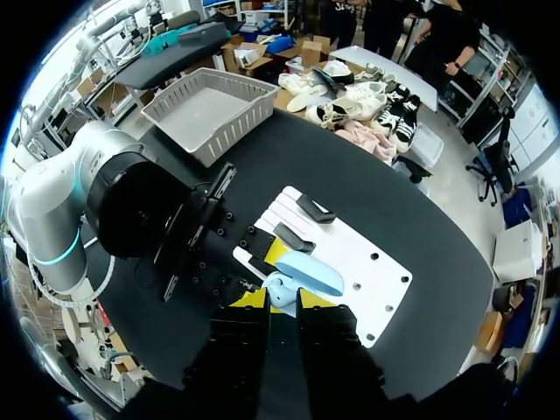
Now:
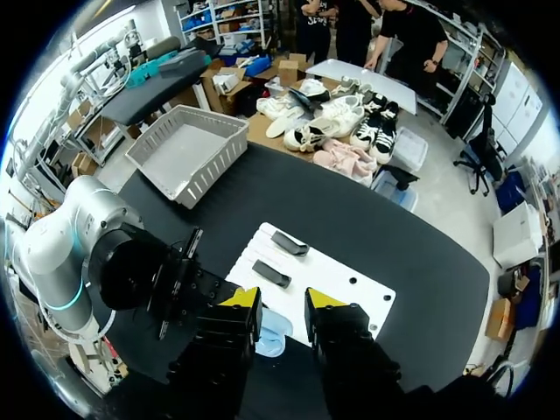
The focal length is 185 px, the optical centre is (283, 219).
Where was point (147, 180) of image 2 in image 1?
[163, 136]
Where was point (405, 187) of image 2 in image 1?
[418, 181]
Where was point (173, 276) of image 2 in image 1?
[194, 221]
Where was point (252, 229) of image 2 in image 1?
[275, 191]
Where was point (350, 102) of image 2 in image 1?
[373, 89]
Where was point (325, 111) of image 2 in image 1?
[348, 93]
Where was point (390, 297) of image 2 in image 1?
[408, 279]
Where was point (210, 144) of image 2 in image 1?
[233, 107]
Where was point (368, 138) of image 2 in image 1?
[389, 125]
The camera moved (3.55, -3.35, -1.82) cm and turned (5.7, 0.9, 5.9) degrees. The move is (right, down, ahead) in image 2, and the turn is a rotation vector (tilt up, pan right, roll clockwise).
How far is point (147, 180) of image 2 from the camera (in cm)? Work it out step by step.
Same point in image 1: (163, 136)
Lens distortion: too large to triangulate
Estimated depth ≈ 43.6 cm
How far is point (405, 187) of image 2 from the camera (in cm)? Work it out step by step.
Same point in image 1: (418, 181)
Lens distortion: too large to triangulate
Estimated depth ≈ 96.3 cm
